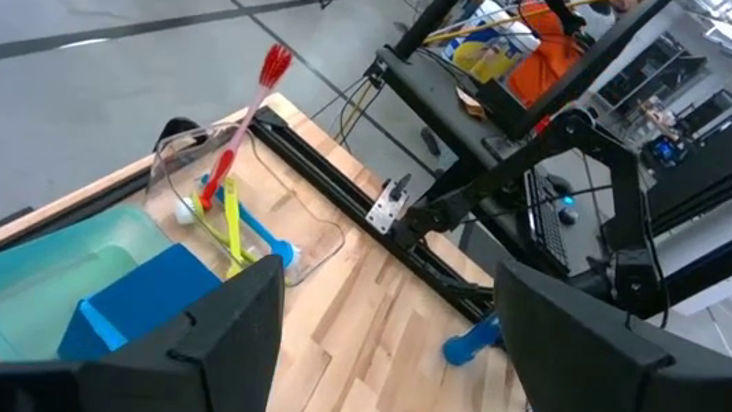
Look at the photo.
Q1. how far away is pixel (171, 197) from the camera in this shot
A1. 25.0 in.

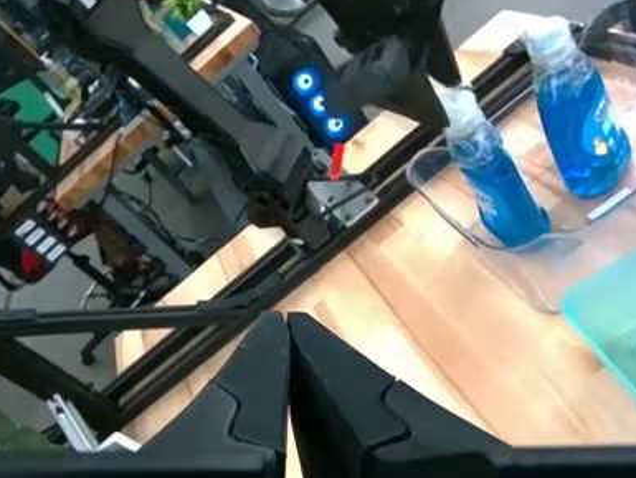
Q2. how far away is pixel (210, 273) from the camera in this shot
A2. 31.1 in.

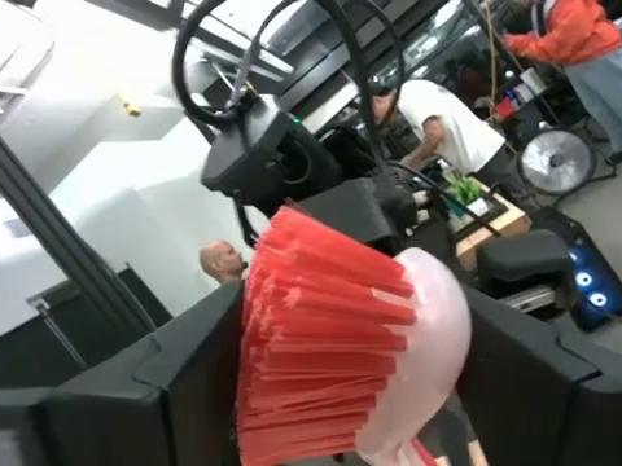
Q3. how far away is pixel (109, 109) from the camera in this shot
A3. 132.4 in.

